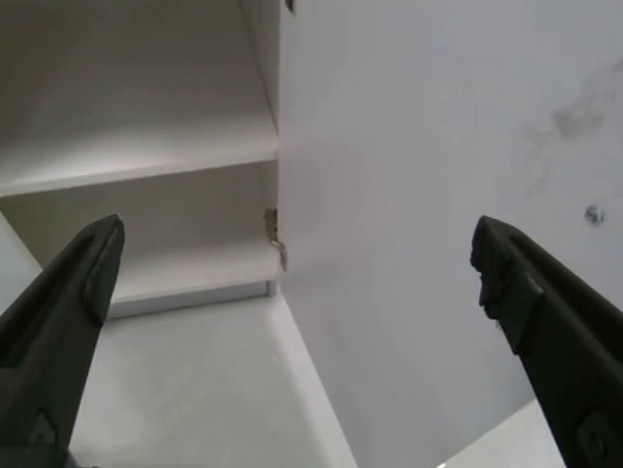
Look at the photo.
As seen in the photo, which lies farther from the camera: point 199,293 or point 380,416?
point 199,293
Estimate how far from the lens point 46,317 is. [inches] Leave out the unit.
3.3
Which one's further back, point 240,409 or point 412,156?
point 240,409
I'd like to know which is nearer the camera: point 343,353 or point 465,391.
point 465,391
